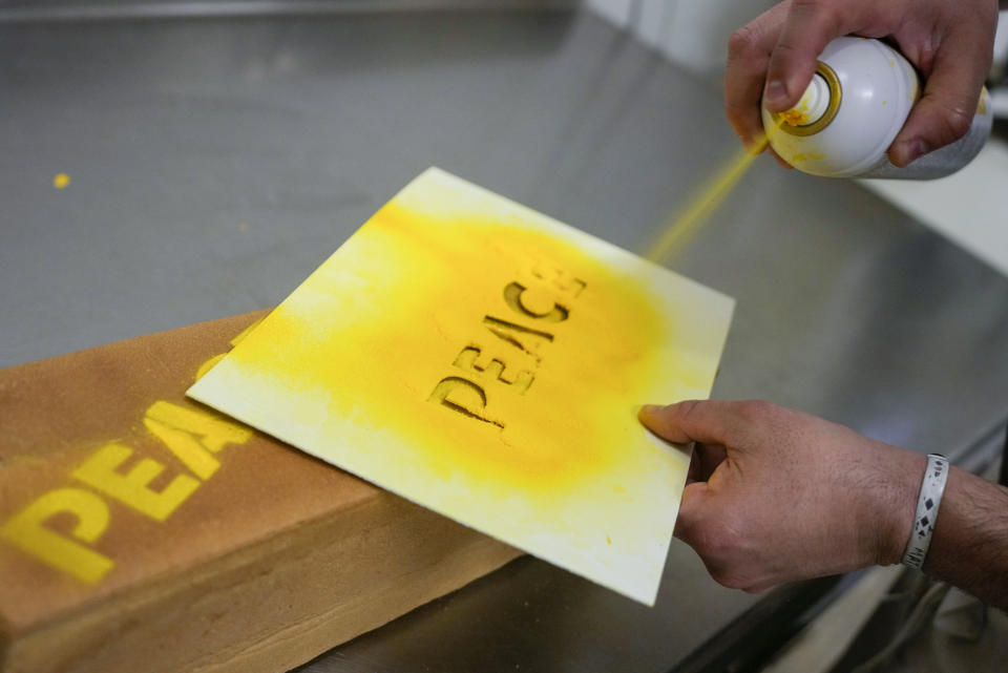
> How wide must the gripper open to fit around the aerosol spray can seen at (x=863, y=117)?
7.3 centimeters.
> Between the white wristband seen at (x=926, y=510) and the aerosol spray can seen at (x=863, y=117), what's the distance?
20.7 centimeters.
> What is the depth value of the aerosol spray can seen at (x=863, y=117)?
69.8 centimeters.
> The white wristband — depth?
68.5 centimeters.
